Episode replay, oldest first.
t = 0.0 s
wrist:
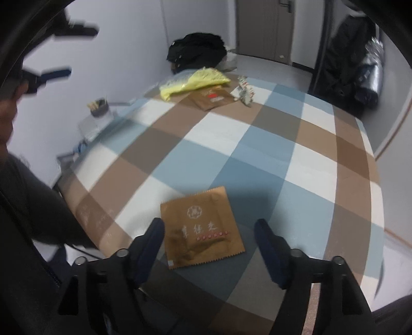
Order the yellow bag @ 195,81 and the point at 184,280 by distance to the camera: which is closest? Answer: The point at 184,280.
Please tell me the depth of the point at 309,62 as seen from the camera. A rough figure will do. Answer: 141 centimetres.
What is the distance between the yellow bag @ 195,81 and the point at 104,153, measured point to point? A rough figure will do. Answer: 19 centimetres.
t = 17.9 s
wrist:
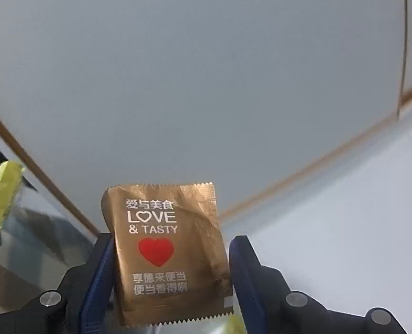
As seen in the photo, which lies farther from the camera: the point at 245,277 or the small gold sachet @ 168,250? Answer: The small gold sachet @ 168,250.
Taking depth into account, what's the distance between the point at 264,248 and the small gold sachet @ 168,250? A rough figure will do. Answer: 58 centimetres.
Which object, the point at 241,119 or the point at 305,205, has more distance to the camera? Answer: The point at 305,205.
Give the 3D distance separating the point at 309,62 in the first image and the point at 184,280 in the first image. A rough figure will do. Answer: 254 centimetres.
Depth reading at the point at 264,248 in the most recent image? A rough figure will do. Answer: 65 centimetres.
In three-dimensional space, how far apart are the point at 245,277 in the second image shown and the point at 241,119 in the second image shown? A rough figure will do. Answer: 39 centimetres.
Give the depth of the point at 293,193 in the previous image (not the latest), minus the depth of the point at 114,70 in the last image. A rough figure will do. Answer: -20 centimetres.
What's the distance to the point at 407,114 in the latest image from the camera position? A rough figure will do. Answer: 66 centimetres.
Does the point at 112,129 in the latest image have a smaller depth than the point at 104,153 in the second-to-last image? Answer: No.
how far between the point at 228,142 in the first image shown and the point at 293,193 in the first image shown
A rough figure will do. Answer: 9 centimetres.
